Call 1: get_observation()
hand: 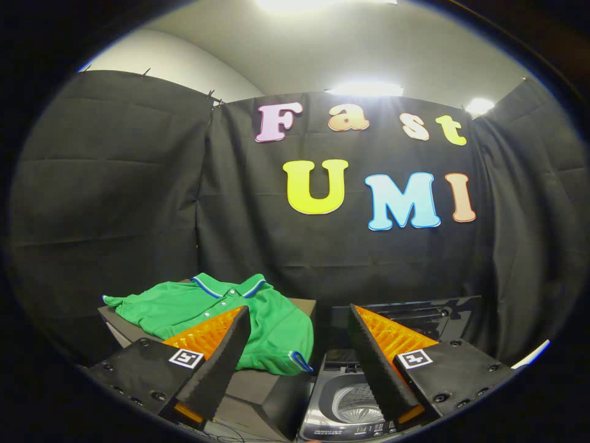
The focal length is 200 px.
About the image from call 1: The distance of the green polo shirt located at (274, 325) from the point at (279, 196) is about 79.9 cm.
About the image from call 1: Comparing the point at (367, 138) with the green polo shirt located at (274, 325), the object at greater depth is the point at (367, 138).
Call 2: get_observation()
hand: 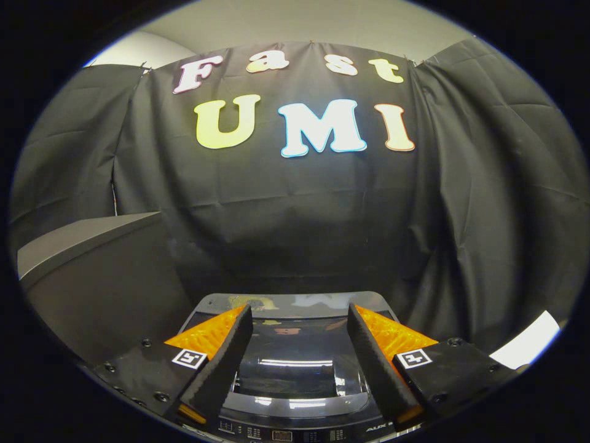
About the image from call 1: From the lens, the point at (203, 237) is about 99.0 cm away.
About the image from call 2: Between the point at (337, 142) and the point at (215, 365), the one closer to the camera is the point at (215, 365).
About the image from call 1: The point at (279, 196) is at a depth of 100.3 cm.
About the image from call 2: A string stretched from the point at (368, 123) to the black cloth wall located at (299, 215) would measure 46.3 cm.
